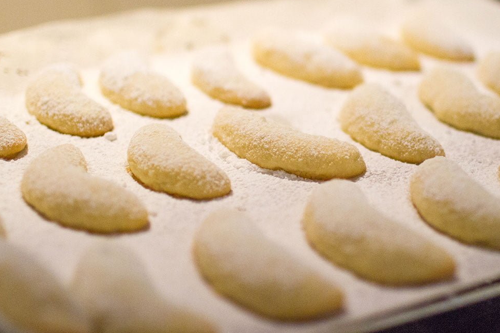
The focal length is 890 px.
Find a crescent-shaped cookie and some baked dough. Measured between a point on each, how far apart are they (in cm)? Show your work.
Crescent-shaped cookie: pixel (261, 271), depth ≈ 27.4 cm
Baked dough: pixel (285, 146), depth ≈ 34.3 cm
Difference in the image plane ≈ 3.9 cm
Depth difference = 34.3 − 27.4 = 6.9 cm
Total distance = √(difference in the image plane² + depth difference²) = √(3.9² + 6.9²) = 7.9 cm
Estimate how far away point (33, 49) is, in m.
0.412
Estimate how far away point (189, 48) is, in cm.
44.4
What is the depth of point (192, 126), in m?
0.374
